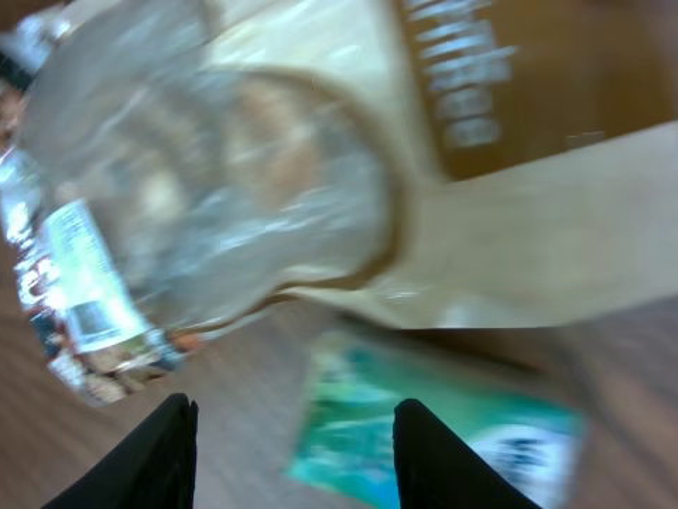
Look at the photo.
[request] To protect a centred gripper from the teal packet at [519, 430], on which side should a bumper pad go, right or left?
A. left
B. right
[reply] B.
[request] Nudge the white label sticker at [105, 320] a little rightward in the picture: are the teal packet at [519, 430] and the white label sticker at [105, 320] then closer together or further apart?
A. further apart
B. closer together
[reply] B.
